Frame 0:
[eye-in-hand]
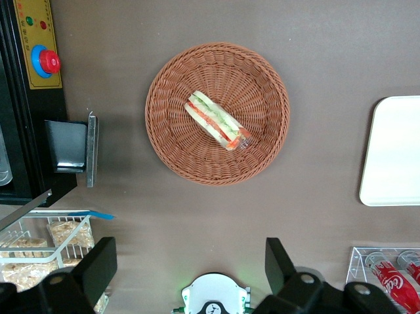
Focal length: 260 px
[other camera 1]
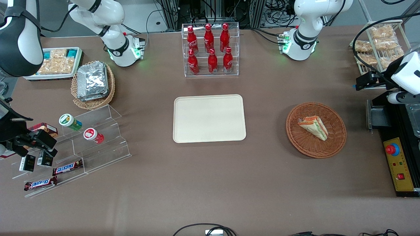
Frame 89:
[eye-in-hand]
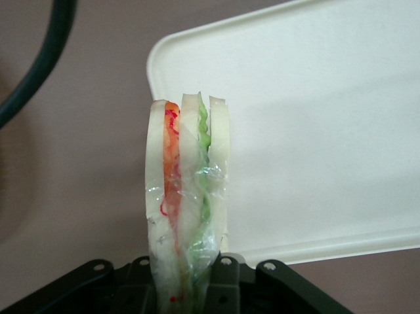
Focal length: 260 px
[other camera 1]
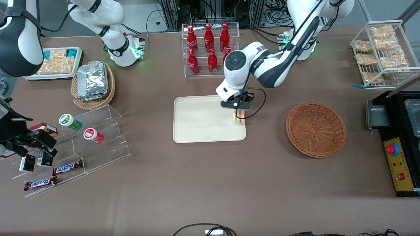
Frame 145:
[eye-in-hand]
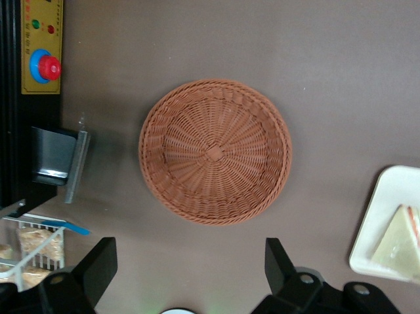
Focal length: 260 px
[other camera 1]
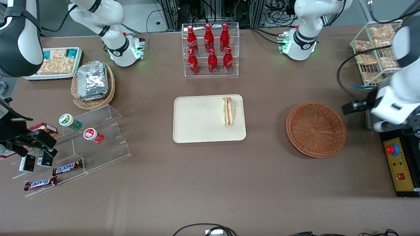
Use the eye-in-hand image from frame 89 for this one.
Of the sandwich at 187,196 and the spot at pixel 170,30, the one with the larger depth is the spot at pixel 170,30.
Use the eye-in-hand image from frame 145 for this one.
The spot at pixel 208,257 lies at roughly 62.4 cm from the camera.
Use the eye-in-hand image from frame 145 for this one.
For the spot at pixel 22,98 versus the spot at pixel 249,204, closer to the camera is the spot at pixel 22,98.
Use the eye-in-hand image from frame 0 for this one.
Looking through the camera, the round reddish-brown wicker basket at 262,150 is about 55.6 cm away.
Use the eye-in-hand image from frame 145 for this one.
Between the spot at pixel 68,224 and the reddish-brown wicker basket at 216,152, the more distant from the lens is the spot at pixel 68,224.
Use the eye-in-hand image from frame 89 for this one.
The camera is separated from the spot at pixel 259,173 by 27.7 cm.
